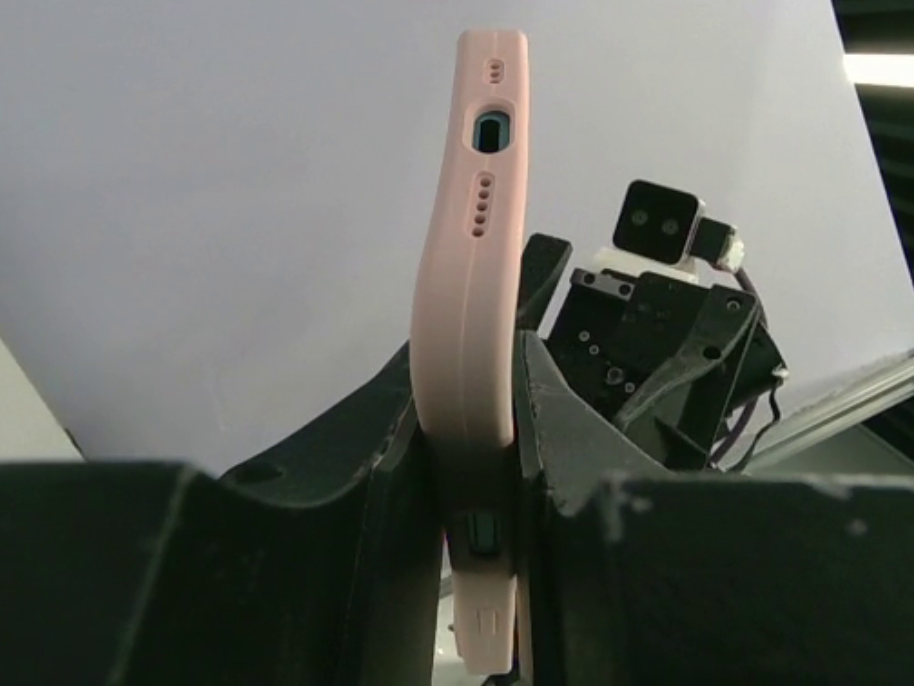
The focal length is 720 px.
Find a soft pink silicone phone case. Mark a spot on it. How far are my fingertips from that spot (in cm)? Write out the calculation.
Where the fingertips would meet: at (481, 340), depth ≈ 14.9 cm
Soft pink silicone phone case: at (470, 264), depth ≈ 8.4 cm
Ahead = object depth - fingertip depth = 8.4 - 14.9 = -6.5 cm
Right of the fingertips ≈ 0.1 cm
Down from the fingertips ≈ -1.6 cm
Straight-line distance = √(ahead² + right² + down²) = √((-6.5)² + 0.1² + (-1.6)²) = 6.7 cm
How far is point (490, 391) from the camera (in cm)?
8.3
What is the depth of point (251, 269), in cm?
72.0
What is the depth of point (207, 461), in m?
0.760
